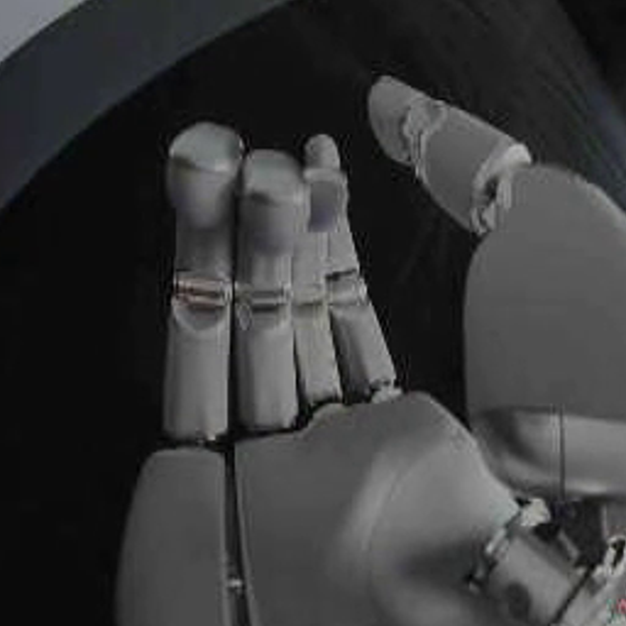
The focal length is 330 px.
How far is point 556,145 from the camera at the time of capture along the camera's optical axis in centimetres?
124.5

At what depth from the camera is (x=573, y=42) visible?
153.4 cm

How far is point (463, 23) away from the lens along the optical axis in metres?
1.072

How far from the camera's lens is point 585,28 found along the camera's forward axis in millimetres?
1658

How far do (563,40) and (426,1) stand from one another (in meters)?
1.479

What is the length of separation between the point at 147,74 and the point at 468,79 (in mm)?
1245

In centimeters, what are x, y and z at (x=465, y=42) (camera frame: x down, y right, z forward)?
(-90.9, 62.2, 106.5)

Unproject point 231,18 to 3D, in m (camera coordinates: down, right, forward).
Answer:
(-0.250, -0.108, 0.301)

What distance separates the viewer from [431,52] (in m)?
0.996

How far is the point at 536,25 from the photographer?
133.1 cm

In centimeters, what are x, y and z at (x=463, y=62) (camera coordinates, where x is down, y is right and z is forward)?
(-80.9, 59.1, 105.4)

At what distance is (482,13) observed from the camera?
1130 millimetres

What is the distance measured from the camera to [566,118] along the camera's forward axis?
132.4 cm

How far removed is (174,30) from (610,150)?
2621mm

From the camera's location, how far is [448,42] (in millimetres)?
1030
